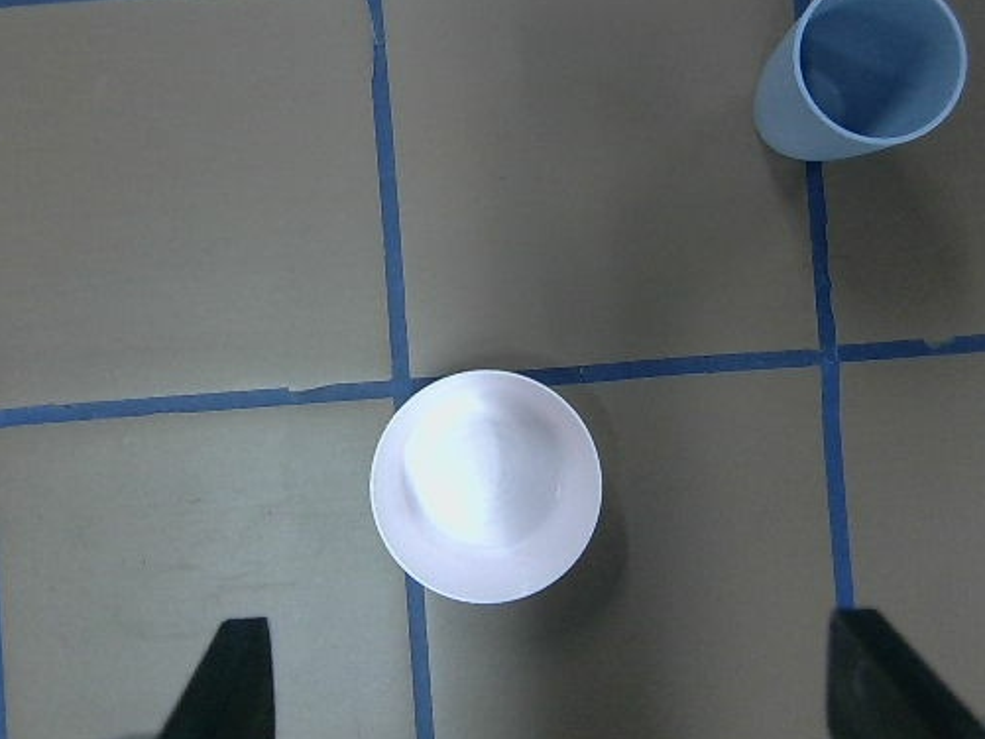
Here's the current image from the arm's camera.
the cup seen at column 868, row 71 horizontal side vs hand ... Right
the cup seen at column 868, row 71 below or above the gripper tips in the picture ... Above
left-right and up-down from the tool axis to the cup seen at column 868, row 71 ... Right: 191 mm / up: 143 mm
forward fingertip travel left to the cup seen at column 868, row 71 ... 336 mm
